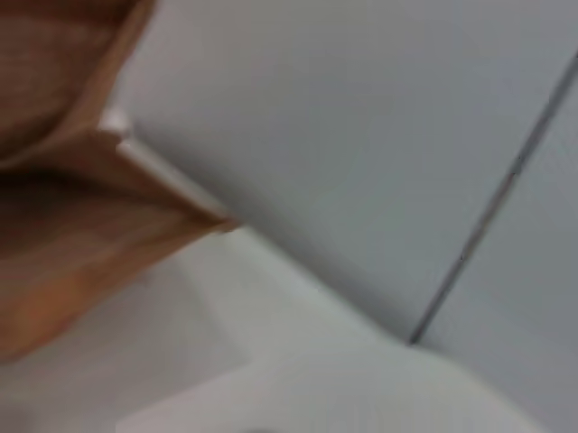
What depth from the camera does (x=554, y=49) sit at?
0.981 feet

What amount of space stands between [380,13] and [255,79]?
0.436ft

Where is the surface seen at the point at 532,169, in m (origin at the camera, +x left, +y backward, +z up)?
(-0.143, -0.333, 0.029)

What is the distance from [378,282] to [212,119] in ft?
0.70

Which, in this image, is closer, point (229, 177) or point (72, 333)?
point (72, 333)

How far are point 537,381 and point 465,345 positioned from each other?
5.4 centimetres

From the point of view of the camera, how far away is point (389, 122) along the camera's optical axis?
38.6 cm

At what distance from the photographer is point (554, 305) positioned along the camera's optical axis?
35.9 centimetres

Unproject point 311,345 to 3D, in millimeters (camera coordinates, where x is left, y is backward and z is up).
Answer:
(-12, -412, -96)

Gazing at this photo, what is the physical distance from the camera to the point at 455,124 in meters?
0.35

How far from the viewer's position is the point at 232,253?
0.47 metres

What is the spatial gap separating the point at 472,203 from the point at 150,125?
356 mm

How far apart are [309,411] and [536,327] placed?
0.16 meters

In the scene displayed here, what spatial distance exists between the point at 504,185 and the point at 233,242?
23.0cm

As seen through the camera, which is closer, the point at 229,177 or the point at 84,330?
the point at 84,330

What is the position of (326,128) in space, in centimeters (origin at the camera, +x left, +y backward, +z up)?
(-2.4, -42.5, 7.0)

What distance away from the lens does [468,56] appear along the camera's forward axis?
13.06 inches

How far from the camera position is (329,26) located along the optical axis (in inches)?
15.26

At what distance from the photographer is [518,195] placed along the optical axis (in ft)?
1.13

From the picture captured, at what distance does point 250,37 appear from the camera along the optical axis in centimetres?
44.0
